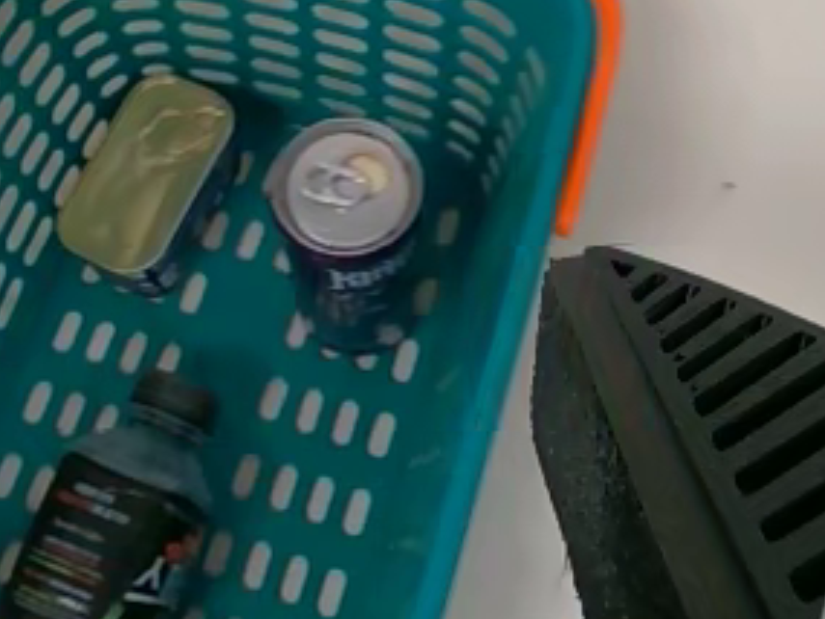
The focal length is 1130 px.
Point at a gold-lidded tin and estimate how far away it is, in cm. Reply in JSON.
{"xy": [151, 186], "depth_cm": 53.7}
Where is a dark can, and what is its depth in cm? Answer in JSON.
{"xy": [345, 186], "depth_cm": 41.4}
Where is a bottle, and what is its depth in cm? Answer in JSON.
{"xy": [114, 539], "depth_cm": 45.6}
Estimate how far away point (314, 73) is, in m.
0.549
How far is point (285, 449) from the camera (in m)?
0.533
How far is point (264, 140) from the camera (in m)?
0.590
